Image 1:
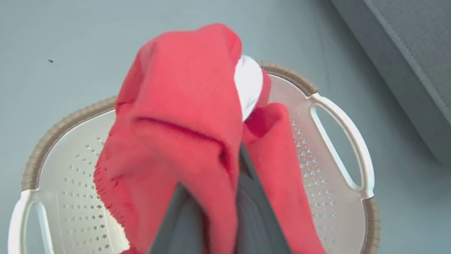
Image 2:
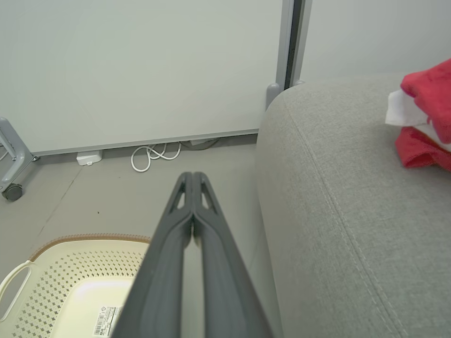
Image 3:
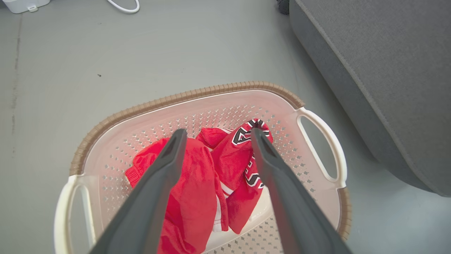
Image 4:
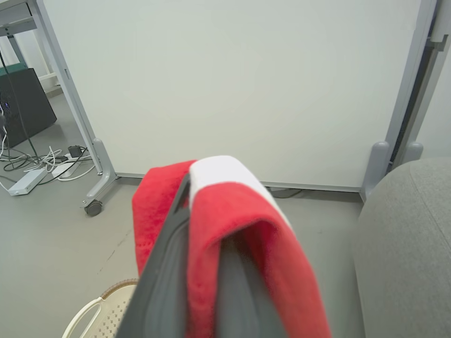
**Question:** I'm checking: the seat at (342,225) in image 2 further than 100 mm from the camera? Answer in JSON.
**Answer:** {"result": true}

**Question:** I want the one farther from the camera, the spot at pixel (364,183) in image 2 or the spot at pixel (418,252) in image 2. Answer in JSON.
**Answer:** {"result": "spot at pixel (364,183) in image 2"}

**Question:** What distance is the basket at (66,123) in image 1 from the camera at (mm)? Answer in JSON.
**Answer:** {"result_mm": 228}

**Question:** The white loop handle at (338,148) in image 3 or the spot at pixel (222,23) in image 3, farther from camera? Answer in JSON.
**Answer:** {"result": "spot at pixel (222,23) in image 3"}

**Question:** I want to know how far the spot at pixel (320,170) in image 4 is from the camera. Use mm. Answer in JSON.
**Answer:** {"result_mm": 751}

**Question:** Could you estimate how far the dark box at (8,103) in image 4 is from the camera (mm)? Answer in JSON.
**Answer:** {"result_mm": 1432}

